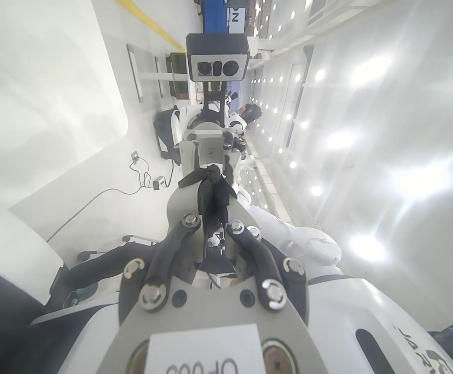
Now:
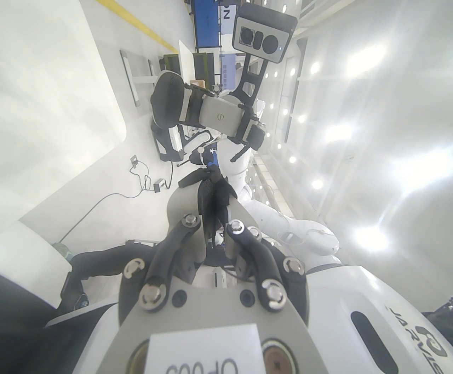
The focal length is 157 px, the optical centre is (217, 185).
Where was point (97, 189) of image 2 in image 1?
[95, 184]
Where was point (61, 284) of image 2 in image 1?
[50, 280]
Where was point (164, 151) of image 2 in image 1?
[165, 149]
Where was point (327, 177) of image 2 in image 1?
[326, 184]
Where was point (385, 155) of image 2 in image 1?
[385, 165]
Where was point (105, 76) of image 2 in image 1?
[109, 67]
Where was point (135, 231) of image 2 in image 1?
[132, 227]
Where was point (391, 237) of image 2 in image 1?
[388, 247]
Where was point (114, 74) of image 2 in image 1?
[120, 68]
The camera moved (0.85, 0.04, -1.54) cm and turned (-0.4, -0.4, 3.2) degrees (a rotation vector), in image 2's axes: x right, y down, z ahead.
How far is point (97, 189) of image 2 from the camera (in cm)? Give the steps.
In image 1: (95, 184)
Lens distortion: small
Without the rotation = (95, 184) rotated by (0.4, 0.4, -3.2) degrees = (97, 190)
Shift in y = 190 - 189 = 1 px, too small to triangulate
Depth ≈ 127.2 cm
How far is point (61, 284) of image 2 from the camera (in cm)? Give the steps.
In image 1: (50, 280)
Lens distortion: small
Without the rotation = (50, 280) rotated by (0.4, 0.4, -3.2) degrees = (58, 287)
Shift in x = 58 - 61 = -3 px, too small to triangulate
Depth ≈ 59.3 cm
